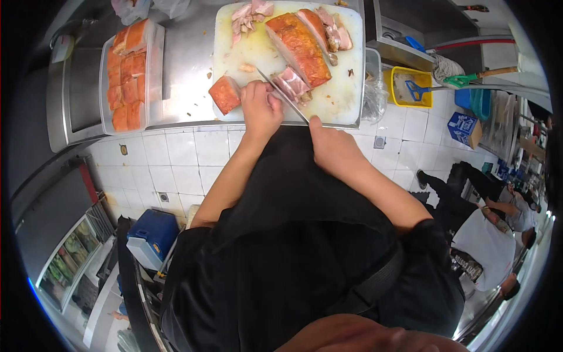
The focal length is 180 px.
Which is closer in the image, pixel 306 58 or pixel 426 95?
pixel 306 58

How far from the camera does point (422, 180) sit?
1527mm

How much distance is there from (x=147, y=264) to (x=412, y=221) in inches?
70.69

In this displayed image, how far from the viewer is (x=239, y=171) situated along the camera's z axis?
0.368m

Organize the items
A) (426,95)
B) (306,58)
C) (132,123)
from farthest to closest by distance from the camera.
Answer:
(426,95) > (132,123) > (306,58)

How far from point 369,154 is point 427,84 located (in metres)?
0.801

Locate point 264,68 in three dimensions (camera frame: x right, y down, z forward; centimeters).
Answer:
(-5.0, -25.5, 40.1)

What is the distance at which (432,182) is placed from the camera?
1.543 metres

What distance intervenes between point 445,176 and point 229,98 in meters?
2.381

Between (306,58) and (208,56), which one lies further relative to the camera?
(208,56)

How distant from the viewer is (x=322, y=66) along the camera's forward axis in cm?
35.1

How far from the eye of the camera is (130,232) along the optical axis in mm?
1162

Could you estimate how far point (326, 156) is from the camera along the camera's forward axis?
29.9 centimetres

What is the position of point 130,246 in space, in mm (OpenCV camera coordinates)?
(-1393, 693, 1063)

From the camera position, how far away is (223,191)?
1.177ft

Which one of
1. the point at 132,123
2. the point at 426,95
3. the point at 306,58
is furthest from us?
the point at 426,95

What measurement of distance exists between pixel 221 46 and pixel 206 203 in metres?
0.384

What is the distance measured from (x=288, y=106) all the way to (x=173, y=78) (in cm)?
36.6

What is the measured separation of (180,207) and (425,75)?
2484mm

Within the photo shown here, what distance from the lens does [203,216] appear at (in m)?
0.337

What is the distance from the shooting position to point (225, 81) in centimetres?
34.7

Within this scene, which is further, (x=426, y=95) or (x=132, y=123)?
(x=426, y=95)

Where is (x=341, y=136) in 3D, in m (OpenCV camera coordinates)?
(0.101, -0.060, 0.307)
